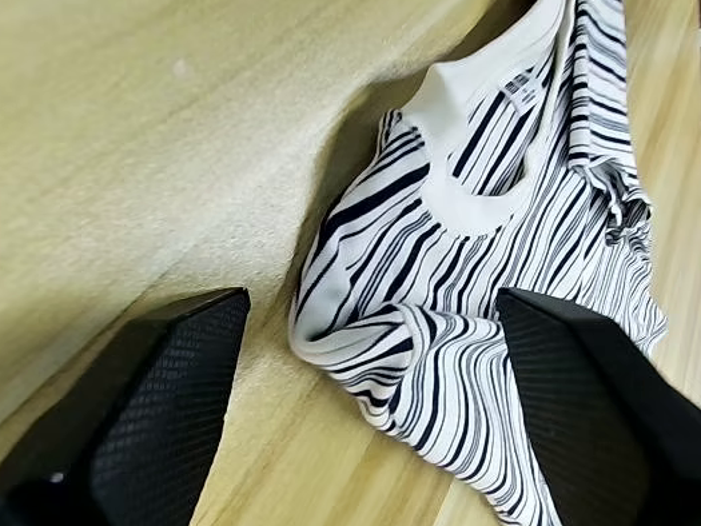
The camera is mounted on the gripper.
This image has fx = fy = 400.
| the spot at [180, 483] observed depth (centimetres) | 7 |
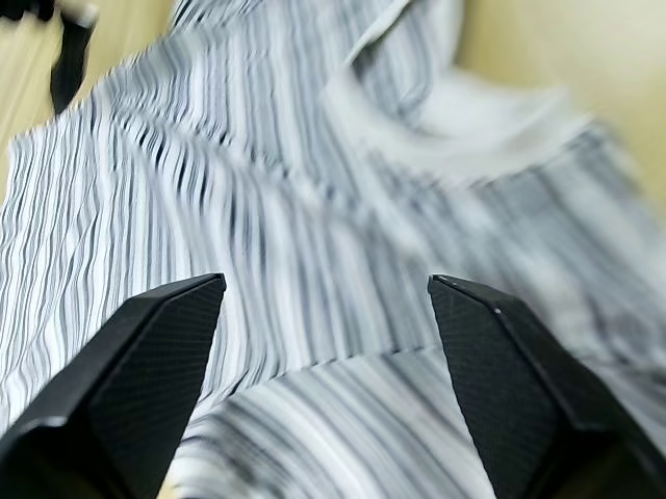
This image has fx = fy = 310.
| the spot at [257, 369] observed depth (centimetres) | 15 |
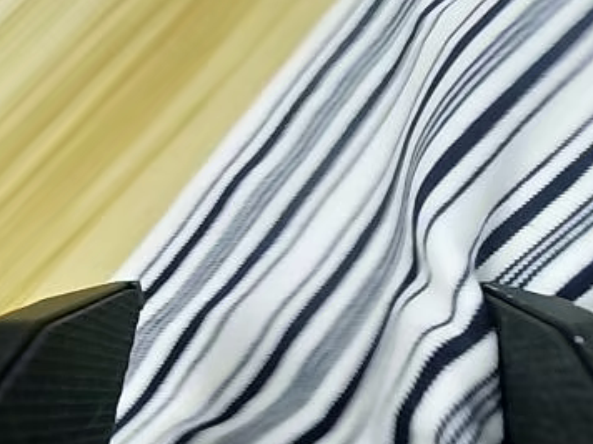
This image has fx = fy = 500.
| the spot at [380, 29] observed depth (centimetres) | 15 |
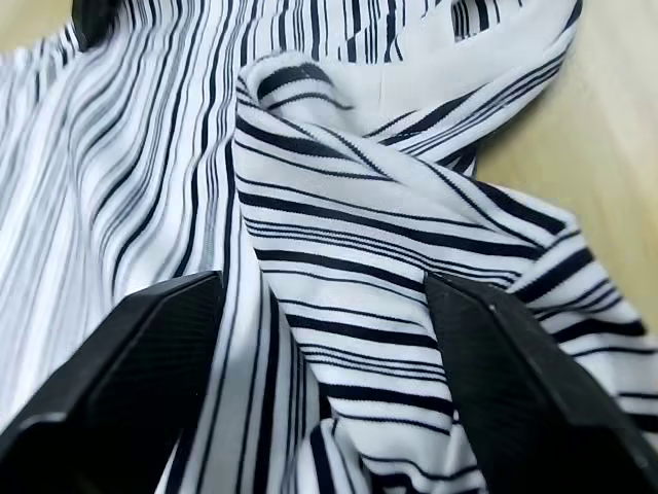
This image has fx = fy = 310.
| the spot at [307, 62] observed depth (centimetres) | 12 |
